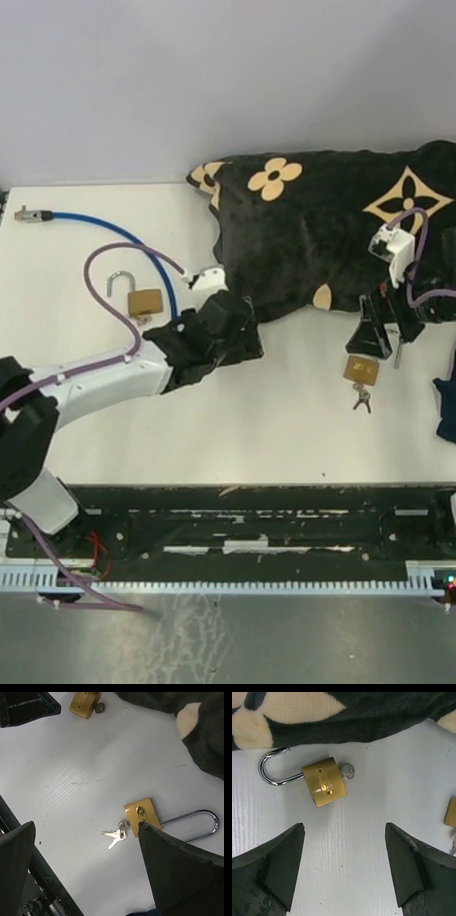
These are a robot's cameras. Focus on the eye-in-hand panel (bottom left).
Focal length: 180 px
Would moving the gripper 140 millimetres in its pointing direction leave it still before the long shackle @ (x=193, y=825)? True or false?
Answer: false
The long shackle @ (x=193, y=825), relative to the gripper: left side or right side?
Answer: right
